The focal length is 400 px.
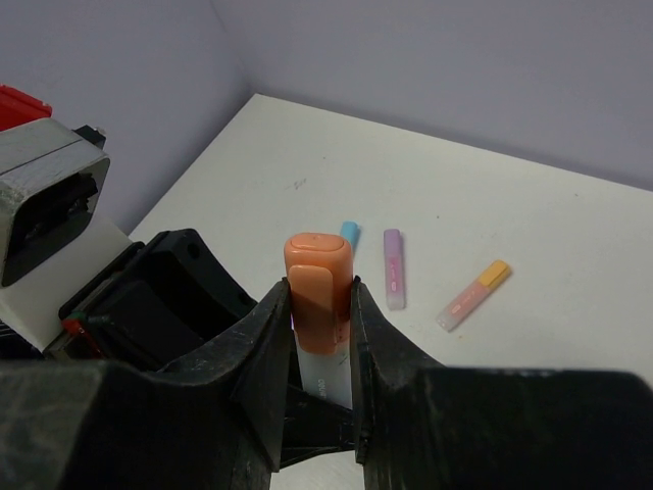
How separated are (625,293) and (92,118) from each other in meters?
0.802

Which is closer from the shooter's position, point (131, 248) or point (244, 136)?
point (131, 248)

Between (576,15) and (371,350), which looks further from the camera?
(576,15)

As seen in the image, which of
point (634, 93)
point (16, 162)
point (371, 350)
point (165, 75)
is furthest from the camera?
point (165, 75)

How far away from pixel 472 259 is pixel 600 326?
164 millimetres

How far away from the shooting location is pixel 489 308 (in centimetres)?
50.3

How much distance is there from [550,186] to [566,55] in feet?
0.592

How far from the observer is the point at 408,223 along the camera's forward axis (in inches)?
23.53

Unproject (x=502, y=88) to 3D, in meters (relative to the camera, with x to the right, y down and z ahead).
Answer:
(0.227, -0.210, 0.539)

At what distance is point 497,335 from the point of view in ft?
1.590

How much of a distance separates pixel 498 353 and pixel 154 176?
670 mm

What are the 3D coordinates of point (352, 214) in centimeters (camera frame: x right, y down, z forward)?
(2.8, -4.4, 63.2)

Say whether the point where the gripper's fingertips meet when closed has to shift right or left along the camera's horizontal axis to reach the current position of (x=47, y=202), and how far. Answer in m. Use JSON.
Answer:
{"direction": "left", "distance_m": 0.082}

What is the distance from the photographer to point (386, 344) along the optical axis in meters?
0.089

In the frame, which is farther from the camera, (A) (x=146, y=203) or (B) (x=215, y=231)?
(A) (x=146, y=203)

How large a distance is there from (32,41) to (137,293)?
1.981 feet

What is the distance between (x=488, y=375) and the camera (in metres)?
0.033

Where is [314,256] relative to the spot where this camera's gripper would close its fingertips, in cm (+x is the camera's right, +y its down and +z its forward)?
(-0.1, -1.4, -1.8)

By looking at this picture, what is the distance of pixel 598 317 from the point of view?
466 millimetres

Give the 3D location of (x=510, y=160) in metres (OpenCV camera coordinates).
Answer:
(0.269, -0.126, 0.610)

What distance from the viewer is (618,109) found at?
1.561 feet

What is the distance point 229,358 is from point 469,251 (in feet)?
1.684

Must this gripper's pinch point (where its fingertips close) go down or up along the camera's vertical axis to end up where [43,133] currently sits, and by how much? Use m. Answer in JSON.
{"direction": "up", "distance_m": 0.053}

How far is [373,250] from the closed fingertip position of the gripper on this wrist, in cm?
44.3

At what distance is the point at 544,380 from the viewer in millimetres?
33

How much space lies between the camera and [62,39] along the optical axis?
573mm

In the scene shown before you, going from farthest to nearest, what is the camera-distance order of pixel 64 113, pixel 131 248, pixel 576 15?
pixel 64 113
pixel 576 15
pixel 131 248
